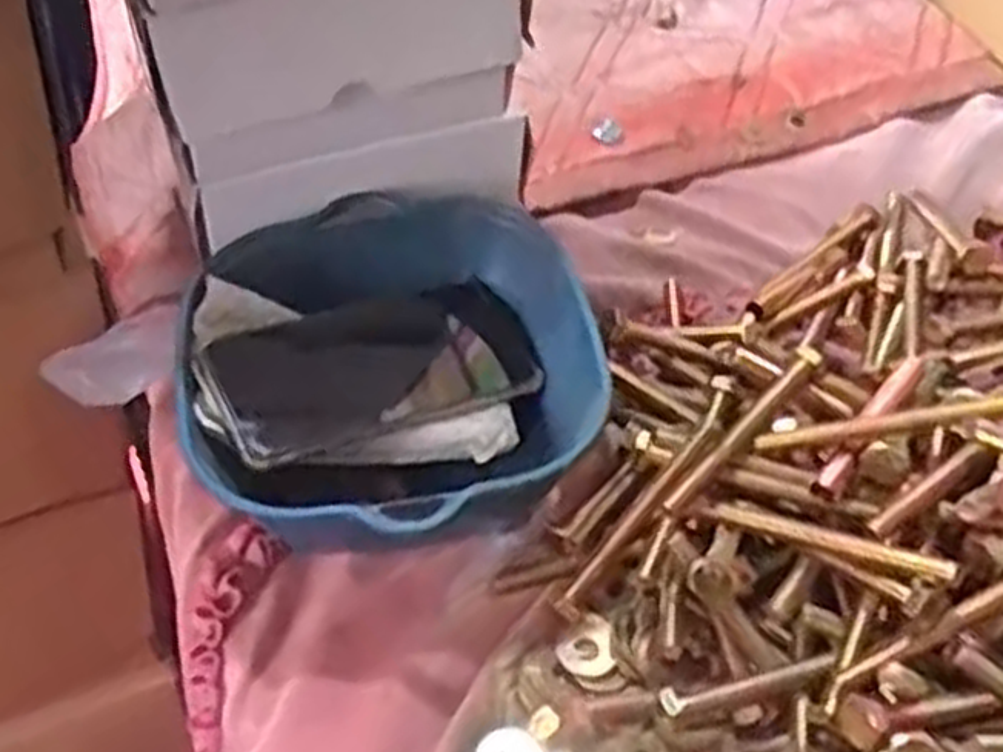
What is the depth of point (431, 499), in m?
0.50
